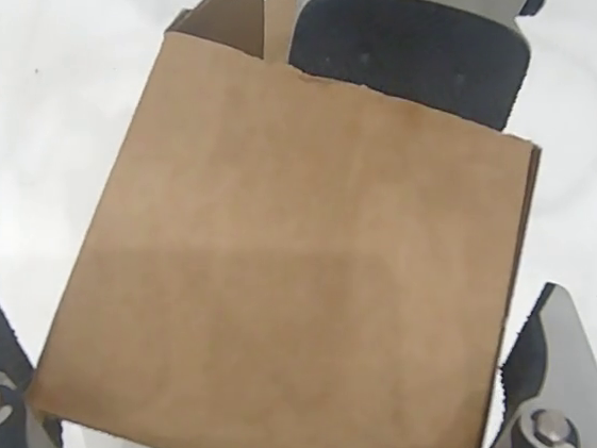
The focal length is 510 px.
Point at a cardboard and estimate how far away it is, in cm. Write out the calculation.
Position in the image: (287, 296)
Edges: (116, 161), (512, 282)
Size in pixels = √((512 - 116)² + (282 - 161)²) = 414 px
True size ≈ 8.1 cm
Depth = focal length · true size / size in pixels = 510 · 8.1 / 414 = 10.0 cm
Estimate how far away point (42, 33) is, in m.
0.193
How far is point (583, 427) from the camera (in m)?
0.085
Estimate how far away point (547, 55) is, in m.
0.205
